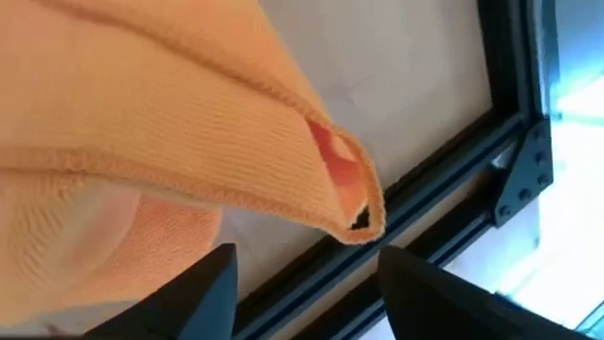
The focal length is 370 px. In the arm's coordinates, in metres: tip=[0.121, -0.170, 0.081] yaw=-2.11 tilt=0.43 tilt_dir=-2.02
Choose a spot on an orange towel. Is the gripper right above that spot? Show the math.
Orange towel: at (111, 115)
Where the gripper would land: (211, 189)
Error right in the picture ~ -0.047 m
Error up in the picture ~ 0.043 m
Picture right, in the arm's axes = (cos(yaw), sin(yaw)) = (cos(-2.11), sin(-2.11)) = (-0.513, -0.858)
Picture up, in the arm's axes = (-sin(yaw), cos(yaw)) = (0.858, -0.513)
Move = error right * picture right + error up * picture up = -0.047 * (-0.513, -0.858) + 0.043 * (0.858, -0.513) = (0.061, 0.018) m
Target = tip + move = (0.121, -0.170) + (0.061, 0.018) = (0.182, -0.152) m
Length of the move = sqrt(0.061**2 + 0.018**2) = 0.064 m
Lined up (within 0.02 m)? 0.064 >= 0.02, so no
